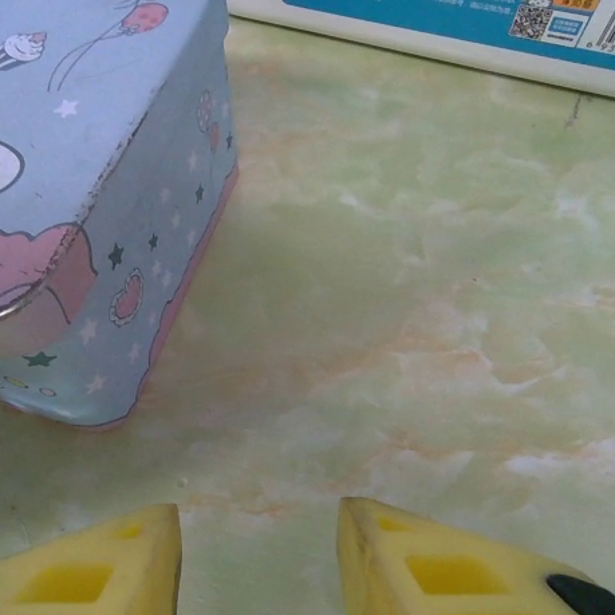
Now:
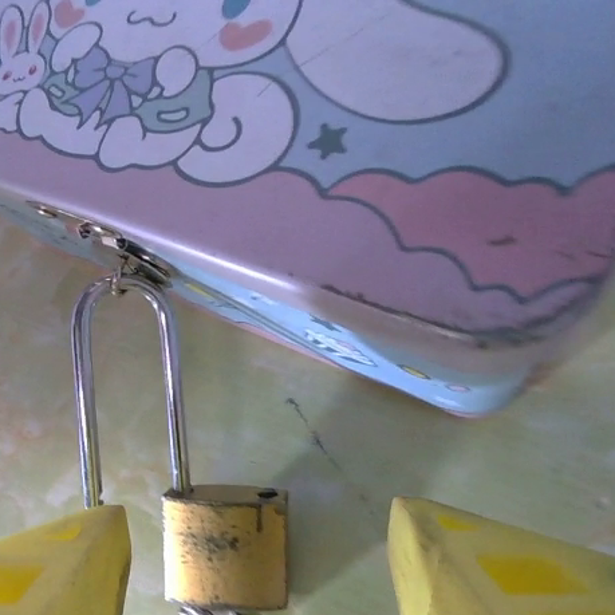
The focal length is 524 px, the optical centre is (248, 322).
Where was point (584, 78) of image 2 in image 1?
[56, 180]
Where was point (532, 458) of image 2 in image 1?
[140, 458]
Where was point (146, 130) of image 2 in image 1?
out of view
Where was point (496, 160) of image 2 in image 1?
[2, 222]
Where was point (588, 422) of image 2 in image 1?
[179, 427]
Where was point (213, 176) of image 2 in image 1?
out of view
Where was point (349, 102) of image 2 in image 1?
out of view
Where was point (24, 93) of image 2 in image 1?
out of view
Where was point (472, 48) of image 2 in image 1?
[6, 161]
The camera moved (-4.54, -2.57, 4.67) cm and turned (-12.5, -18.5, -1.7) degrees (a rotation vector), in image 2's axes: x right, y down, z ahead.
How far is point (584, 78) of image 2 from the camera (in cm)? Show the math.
Same point in image 1: (56, 180)
Lens distortion: small
Corrected for the turn = (56, 180) rotated by (12.5, 18.5, 1.7) degrees = (231, 57)
Parallax in x = 231 − 584 = -353 px
Pixels from centre = 231 − 248 = -17 px
Depth = (focal length × move right − pixels from centre × move ahead) / parallax = (524 × (-4.54) − (-17) × 4.67) / (-353) = (-2378.96 − (-79.39)) / (-353) = -2299.57 / (-353) = 6.5 cm
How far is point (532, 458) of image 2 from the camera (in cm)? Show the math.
Same point in image 1: (140, 458)
Lens distortion: small
Corrected for the turn = (140, 458) rotated by (12.5, 18.5, 1.7) degrees = (310, 338)
Parallax in x = 310 − 532 = -222 px
Pixels from centre = 310 − 248 = 62 px
Depth = (focal length × move right − pixels from centre × move ahead) / parallax = (524 × (-4.54) − 62 × 4.67) / (-222) = (-2378.96 − 289.54) / (-222) = -2668.5 / (-222) = 12.0 cm
